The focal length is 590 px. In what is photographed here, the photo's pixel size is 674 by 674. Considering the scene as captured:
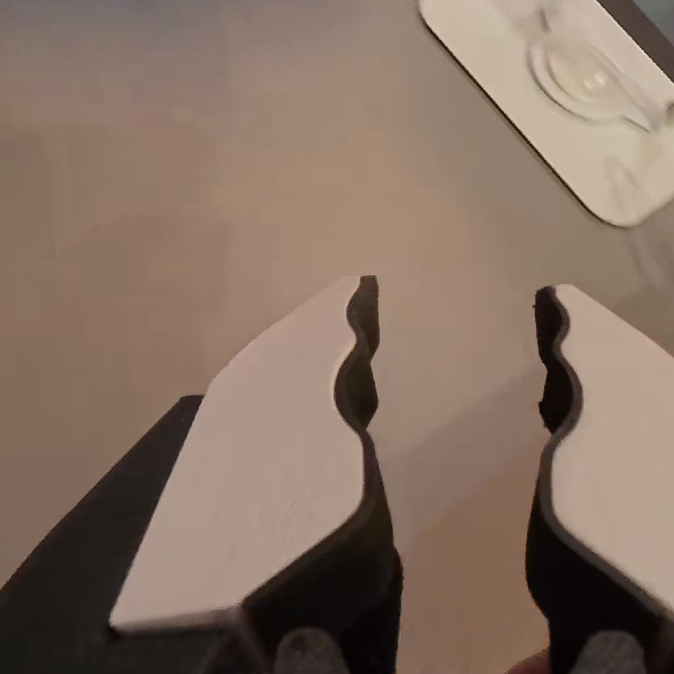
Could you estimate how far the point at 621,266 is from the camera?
35.8 centimetres

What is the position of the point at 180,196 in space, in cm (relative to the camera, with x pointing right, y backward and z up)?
(-7.6, -33.3, 7.4)

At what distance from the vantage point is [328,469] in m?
0.08

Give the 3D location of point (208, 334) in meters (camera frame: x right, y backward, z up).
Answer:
(-0.057, -0.305, 0.002)

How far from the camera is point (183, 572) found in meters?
0.07

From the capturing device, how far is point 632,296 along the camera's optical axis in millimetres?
350

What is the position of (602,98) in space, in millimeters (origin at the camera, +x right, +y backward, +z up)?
(200, -405, 179)

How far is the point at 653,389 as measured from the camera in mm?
85

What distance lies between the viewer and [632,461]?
0.07m

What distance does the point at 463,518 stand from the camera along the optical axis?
0.28 meters

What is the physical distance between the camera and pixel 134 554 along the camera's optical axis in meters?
0.07

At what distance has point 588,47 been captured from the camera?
16.58 inches
